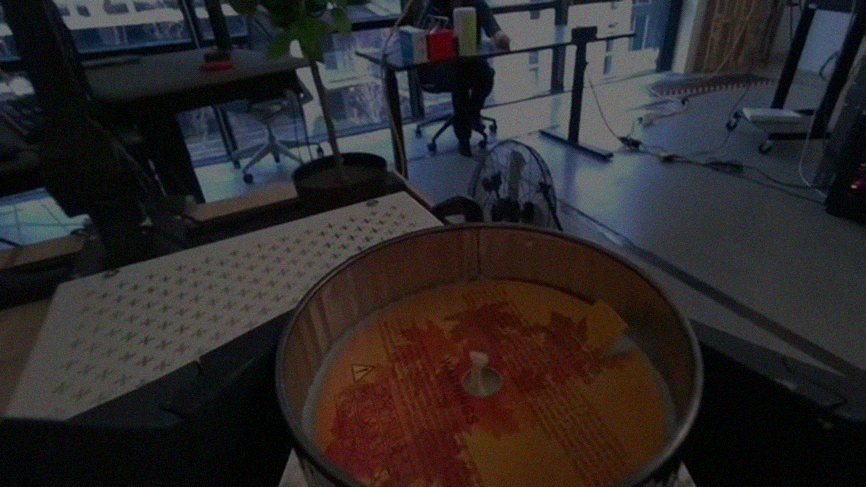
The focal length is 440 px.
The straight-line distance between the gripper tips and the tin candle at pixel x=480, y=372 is 16 mm.
